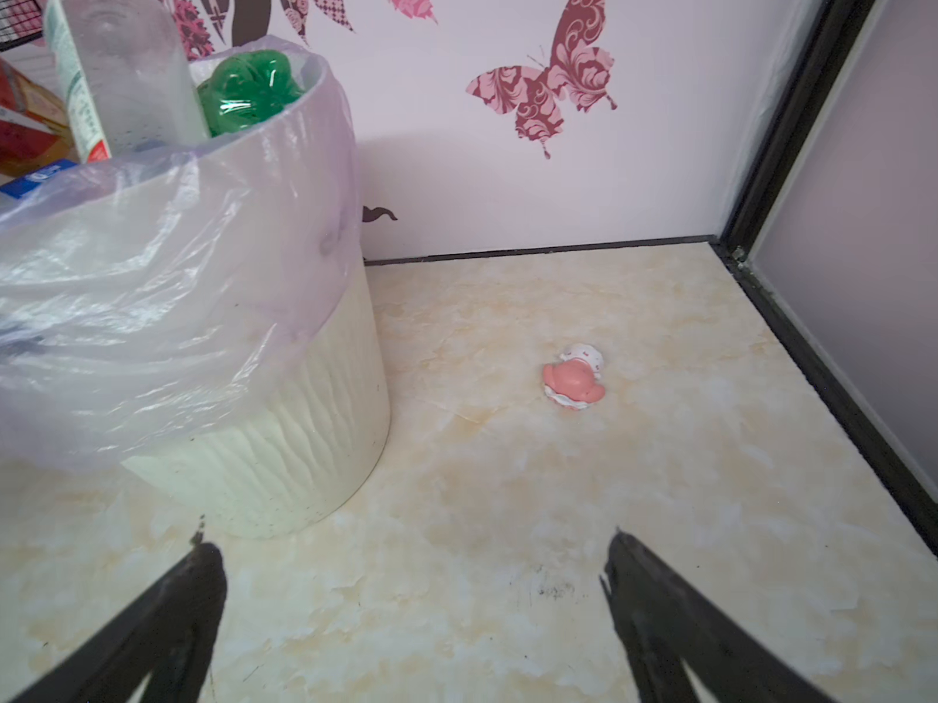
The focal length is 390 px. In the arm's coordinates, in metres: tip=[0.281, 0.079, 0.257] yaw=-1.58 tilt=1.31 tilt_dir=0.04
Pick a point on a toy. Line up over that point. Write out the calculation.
Toy: at (574, 376)
Spot straight below the gripper: below the picture
Error right in the picture ≈ 0.121 m
Error up in the picture ≈ 0.233 m
Picture right, in the arm's axes = (cos(yaw), sin(yaw)) = (cos(-1.58), sin(-1.58)) = (-0.009, -1.000)
Picture up, in the arm's axes = (-sin(yaw), cos(yaw)) = (1.000, -0.009)
Move = error right * picture right + error up * picture up = 0.121 * (-0.009, -1.000) + 0.233 * (1.000, -0.009) = (0.232, -0.123) m
Target = tip + move = (0.281, 0.079) + (0.232, -0.123) = (0.513, -0.044) m
Length of the move = sqrt(0.232^2 + (-0.123)^2) = 0.263 m
Already lined up (within 0.02 m)? 0.263 >= 0.02, so no
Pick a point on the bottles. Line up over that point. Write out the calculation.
Bottles: at (123, 72)
Spot straight below the gripper: below the picture
Error right in the picture ≈ -0.150 m
Error up in the picture ≈ 0.209 m
Picture right, in the arm's axes = (cos(yaw), sin(yaw)) = (cos(-1.58), sin(-1.58)) = (-0.009, -1.000)
Picture up, in the arm's axes = (-sin(yaw), cos(yaw)) = (1.000, -0.009)
Move = error right * picture right + error up * picture up = -0.150 * (-0.009, -1.000) + 0.209 * (1.000, -0.009) = (0.210, 0.148) m
Target = tip + move = (0.281, 0.079) + (0.210, 0.148) = (0.491, 0.227) m
Length of the move = sqrt(0.210^2 + 0.148^2) = 0.257 m
Already lined up (within 0.02 m)? 0.257 >= 0.02, so no
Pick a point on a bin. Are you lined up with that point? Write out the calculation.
Bin: at (294, 456)
Spot straight below the gripper: below the picture
Error right in the picture ≈ -0.113 m
Error up in the picture ≈ 0.121 m
Picture right, in the arm's axes = (cos(yaw), sin(yaw)) = (cos(-1.58), sin(-1.58)) = (-0.009, -1.000)
Picture up, in the arm's axes = (-sin(yaw), cos(yaw)) = (1.000, -0.009)
Move = error right * picture right + error up * picture up = -0.113 * (-0.009, -1.000) + 0.121 * (1.000, -0.009) = (0.122, 0.112) m
Target = tip + move = (0.281, 0.079) + (0.122, 0.112) = (0.403, 0.191) m
Length of the move = sqrt(0.122^2 + 0.112^2) = 0.166 m
Lined up (within 0.02 m)? 0.166 >= 0.02, so no
